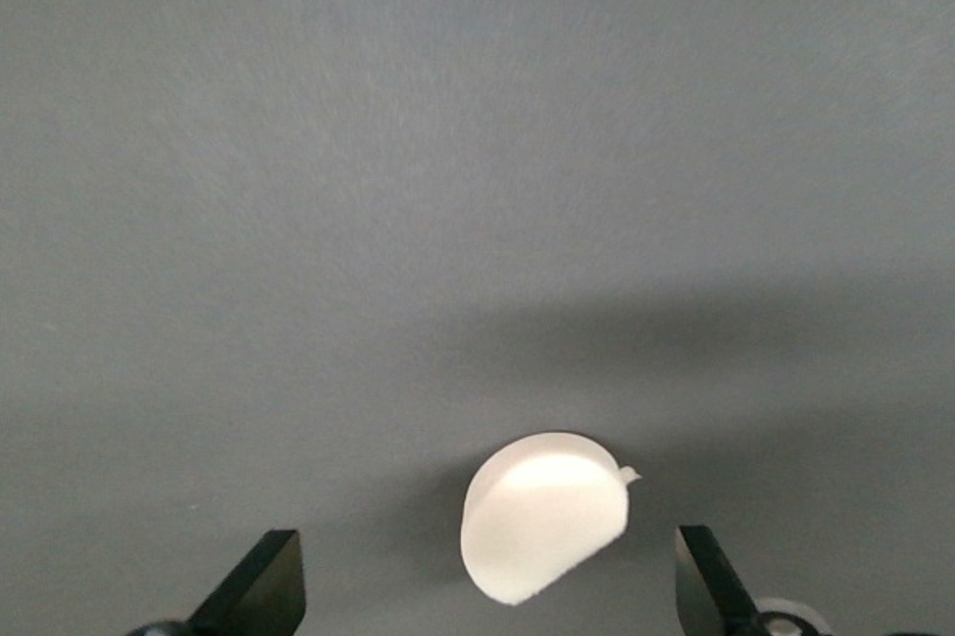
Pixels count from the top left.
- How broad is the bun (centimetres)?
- Approx. 6.7 centimeters.
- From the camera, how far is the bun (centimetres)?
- Approx. 23.3 centimeters.
